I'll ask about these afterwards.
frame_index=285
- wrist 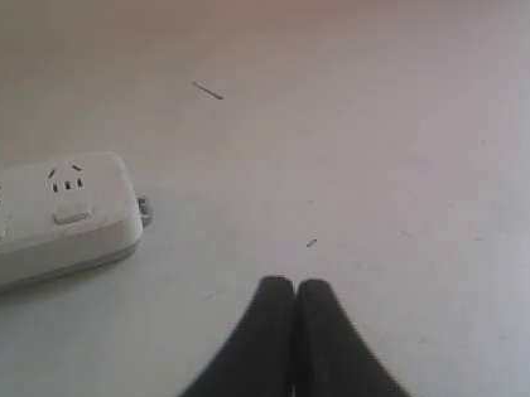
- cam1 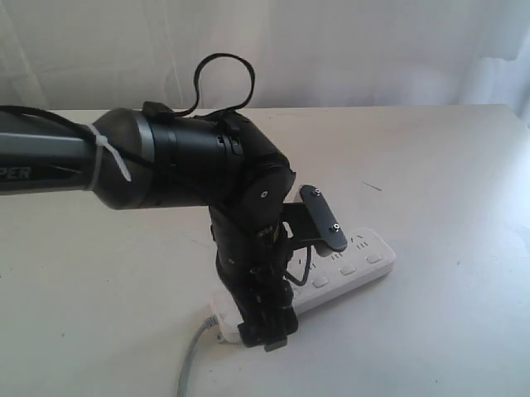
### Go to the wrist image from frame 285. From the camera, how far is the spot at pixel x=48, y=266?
approx. 32 centimetres

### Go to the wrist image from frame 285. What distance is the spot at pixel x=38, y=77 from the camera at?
approx. 50 centimetres

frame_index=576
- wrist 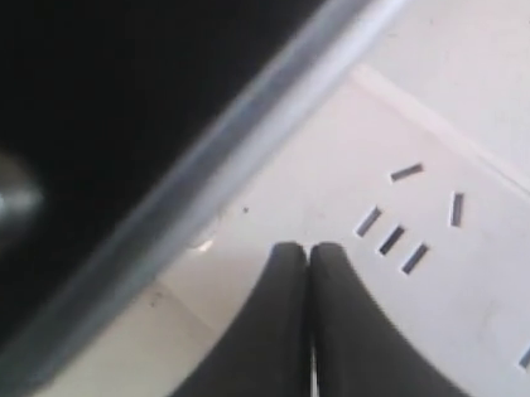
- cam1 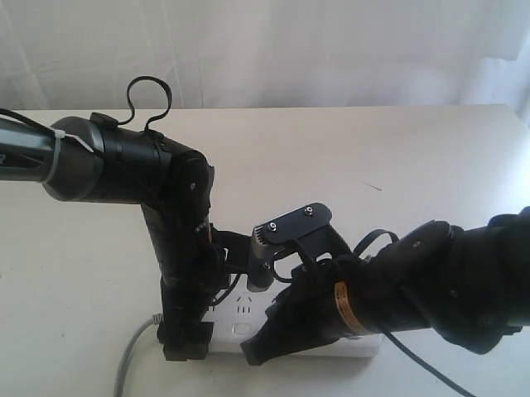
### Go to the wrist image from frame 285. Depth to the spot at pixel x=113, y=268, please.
approx. 34 centimetres

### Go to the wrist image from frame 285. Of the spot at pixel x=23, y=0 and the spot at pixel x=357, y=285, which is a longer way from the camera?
the spot at pixel x=23, y=0

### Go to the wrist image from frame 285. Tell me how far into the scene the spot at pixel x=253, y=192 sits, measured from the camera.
approx. 38 centimetres

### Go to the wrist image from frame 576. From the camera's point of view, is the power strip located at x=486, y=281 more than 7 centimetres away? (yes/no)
yes

